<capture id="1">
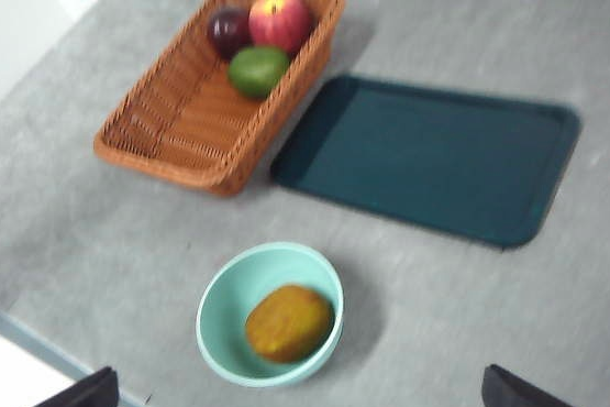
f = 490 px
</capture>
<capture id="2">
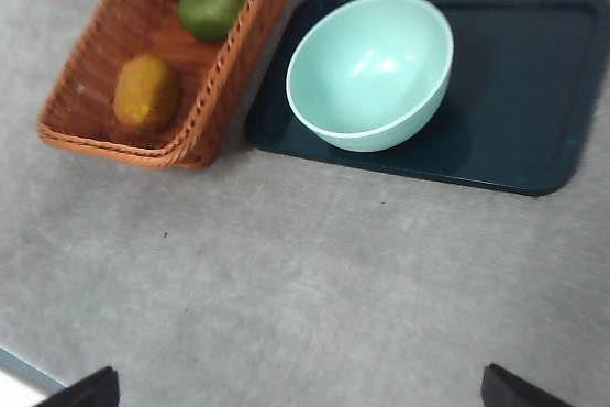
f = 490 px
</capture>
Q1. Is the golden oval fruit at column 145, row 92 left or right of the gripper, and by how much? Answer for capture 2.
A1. 13.5 cm to the left

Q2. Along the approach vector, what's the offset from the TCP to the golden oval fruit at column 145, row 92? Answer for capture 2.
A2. 35.5 cm

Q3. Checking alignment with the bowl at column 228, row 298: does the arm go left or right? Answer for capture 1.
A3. left

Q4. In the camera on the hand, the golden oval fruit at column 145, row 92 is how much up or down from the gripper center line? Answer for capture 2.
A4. 5.3 cm up

